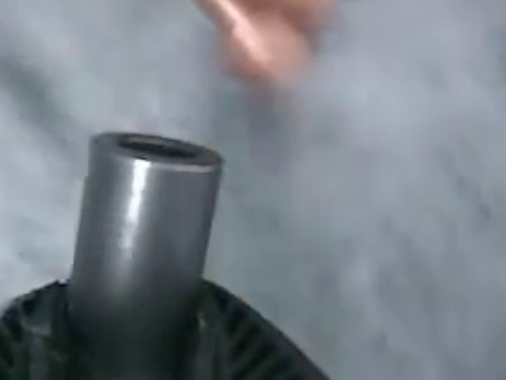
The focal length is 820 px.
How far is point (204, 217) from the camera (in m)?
0.118
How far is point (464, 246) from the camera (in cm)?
16.2
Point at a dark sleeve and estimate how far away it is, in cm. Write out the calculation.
Pixel: (147, 241)
Edges: (73, 259), (202, 279)
Size in the image = sqrt((202 - 73)**2 + (279 - 259)**2) = 131 px
Actual size ~ 1.9 cm
Distance from the camera = focal length * actual size / size in the image = 820 * 1.9 / 131 = 11.9 cm
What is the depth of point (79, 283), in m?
0.119
